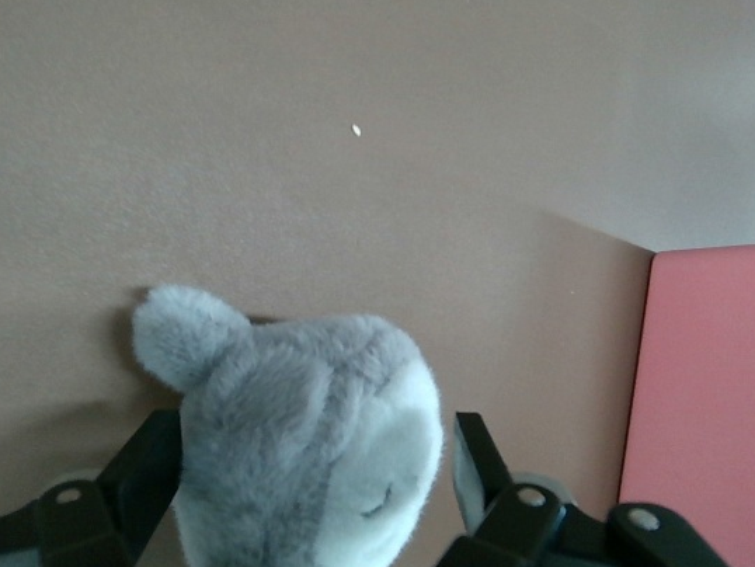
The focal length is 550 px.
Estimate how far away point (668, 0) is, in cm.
41.3
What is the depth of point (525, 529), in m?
0.098
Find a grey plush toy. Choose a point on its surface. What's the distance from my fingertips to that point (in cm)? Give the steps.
Where the fingertips would meet: at (316, 450), depth ≈ 16.4 cm
Grey plush toy: at (305, 423), depth ≈ 13.9 cm
Ahead = object depth - fingertip depth = 13.9 - 16.4 = -2.5 cm
Right of the fingertips ≈ -0.1 cm
Down from the fingertips ≈ -1.6 cm
Total distance = sqrt(ahead^2 + right^2 + down^2) = sqrt((-2.5)^2 + (-0.1)^2 + (-1.6)^2) = 3.0 cm
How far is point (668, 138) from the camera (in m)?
0.412
